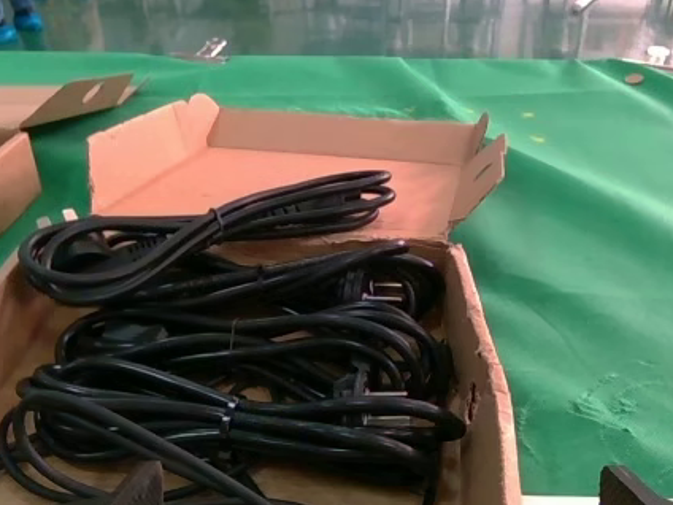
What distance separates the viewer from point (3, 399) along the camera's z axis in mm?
321

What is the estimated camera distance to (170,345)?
0.31 metres

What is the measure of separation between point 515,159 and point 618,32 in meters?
2.77

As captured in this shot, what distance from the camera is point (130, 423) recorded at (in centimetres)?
26.4

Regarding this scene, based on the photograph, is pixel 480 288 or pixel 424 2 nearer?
pixel 480 288

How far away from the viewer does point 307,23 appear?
3.07 m

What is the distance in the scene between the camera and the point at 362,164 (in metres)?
0.50

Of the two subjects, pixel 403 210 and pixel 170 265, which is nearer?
pixel 170 265

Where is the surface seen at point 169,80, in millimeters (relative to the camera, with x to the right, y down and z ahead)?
(-183, -189, 679)

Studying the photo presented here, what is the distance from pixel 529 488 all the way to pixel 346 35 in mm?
2863

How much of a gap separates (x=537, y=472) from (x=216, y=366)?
15.8 cm

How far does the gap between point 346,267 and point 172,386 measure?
0.337 ft

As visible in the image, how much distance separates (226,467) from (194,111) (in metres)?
0.34

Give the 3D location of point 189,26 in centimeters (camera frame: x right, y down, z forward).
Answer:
(-73.8, -114.0, 310.7)

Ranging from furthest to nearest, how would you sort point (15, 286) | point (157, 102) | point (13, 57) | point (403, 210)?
point (13, 57) → point (157, 102) → point (403, 210) → point (15, 286)

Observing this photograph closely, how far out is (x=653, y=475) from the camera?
0.27 metres

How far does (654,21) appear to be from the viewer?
115.99 inches

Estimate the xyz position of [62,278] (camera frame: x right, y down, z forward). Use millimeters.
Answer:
(-131, 12, 303)

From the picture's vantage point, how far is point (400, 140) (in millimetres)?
511

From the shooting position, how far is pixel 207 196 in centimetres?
44.1

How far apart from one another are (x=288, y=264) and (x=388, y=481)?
0.12 metres

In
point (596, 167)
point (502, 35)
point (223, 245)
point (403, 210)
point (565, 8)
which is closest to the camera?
point (223, 245)

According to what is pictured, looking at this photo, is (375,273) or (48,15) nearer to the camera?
(375,273)
